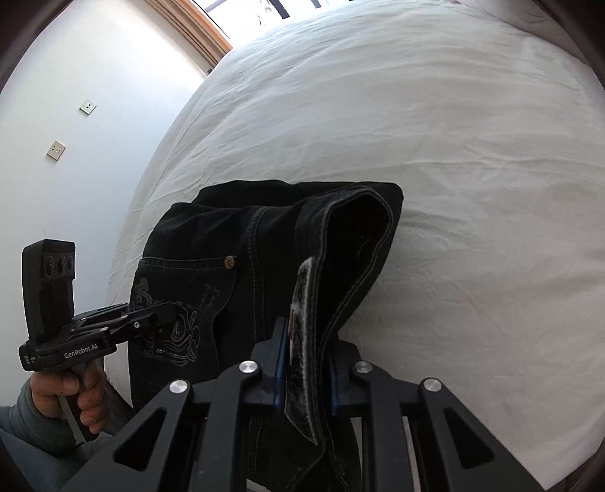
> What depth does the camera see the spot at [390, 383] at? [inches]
2.7
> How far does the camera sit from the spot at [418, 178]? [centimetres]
15.1
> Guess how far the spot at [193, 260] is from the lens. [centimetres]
19.6
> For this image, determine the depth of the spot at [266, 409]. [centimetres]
6.6
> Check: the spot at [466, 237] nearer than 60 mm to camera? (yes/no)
no
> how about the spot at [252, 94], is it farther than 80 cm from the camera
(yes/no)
no
